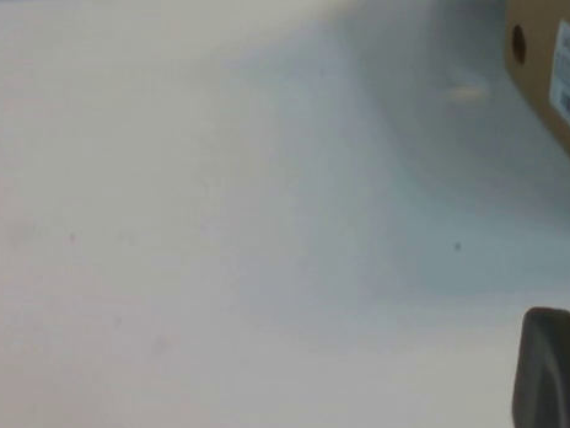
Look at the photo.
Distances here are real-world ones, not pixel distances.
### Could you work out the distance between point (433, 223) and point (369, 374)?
0.113 metres

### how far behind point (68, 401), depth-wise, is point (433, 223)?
0.084 metres

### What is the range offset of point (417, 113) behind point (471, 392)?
0.194 metres

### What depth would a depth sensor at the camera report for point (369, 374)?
0.313 metres

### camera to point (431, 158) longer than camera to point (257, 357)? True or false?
true

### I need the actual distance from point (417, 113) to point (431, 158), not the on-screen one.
0.057 metres

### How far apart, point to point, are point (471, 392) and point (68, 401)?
0.165 metres

